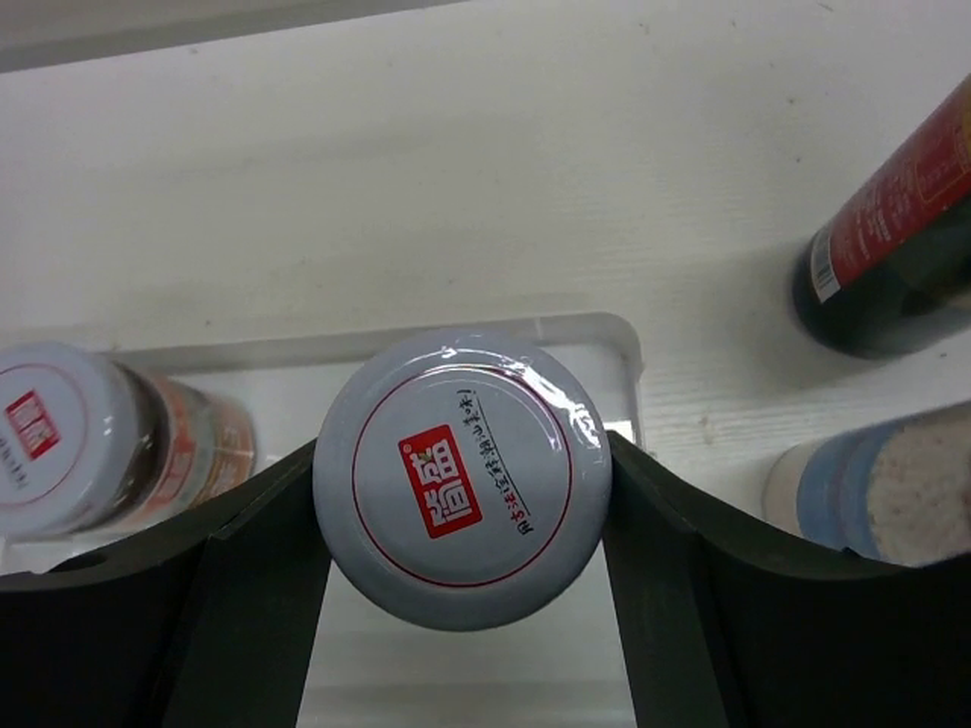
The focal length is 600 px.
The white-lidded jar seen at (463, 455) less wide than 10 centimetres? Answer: yes
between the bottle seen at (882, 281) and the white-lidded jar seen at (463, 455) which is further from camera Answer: the bottle
